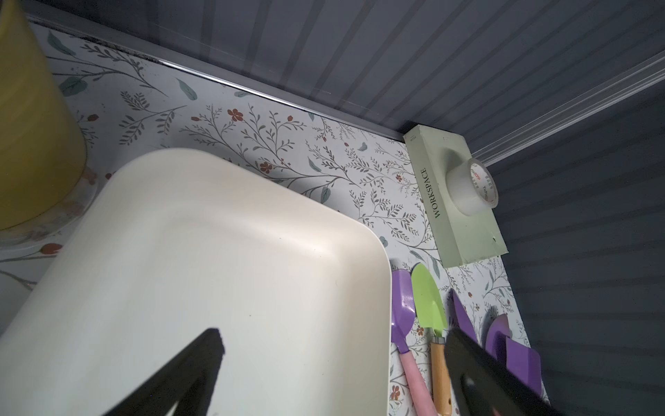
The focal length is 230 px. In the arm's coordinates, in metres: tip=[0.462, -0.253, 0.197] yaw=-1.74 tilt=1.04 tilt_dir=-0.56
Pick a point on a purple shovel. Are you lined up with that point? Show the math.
Purple shovel: at (402, 289)
Where the gripper would land if lowered vertically: (234, 332)
Offset right in the image: about 0.221 m
Offset up in the image: about 0.051 m
Image right, in the arm's axes = (cos(yaw), sin(yaw)) = (cos(-1.74), sin(-1.74)) = (-0.168, -0.986)
Image up, in the arm's axes = (-sin(yaw), cos(yaw)) = (0.986, -0.168)
Move = offset right * image right + offset up * image up = 0.221 * (-0.168, -0.986) + 0.051 * (0.986, -0.168) = (0.013, -0.226) m
Goal = tip + move = (0.462, -0.253) + (0.013, -0.226) = (0.475, -0.479) m
Length of the move = sqrt(0.013^2 + (-0.226)^2) = 0.226 m
Lined up (within 0.02 m)? 0.226 >= 0.02, so no
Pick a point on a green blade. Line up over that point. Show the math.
Green blade: at (430, 312)
Where the gripper would land if lowered vertically: (234, 332)
Offset right in the image: about 0.283 m
Offset up in the image: about 0.024 m
Image right, in the arm's axes = (cos(yaw), sin(yaw)) = (cos(-1.74), sin(-1.74)) = (-0.168, -0.986)
Image up, in the arm's axes = (-sin(yaw), cos(yaw)) = (0.986, -0.168)
Move = offset right * image right + offset up * image up = 0.283 * (-0.168, -0.986) + 0.024 * (0.986, -0.168) = (-0.024, -0.283) m
Goal = tip + move = (0.462, -0.253) + (-0.024, -0.283) = (0.438, -0.536) m
Length of the move = sqrt((-0.024)^2 + (-0.283)^2) = 0.284 m
Lined up to begin with (within 0.02 m)? 0.284 >= 0.02, so no
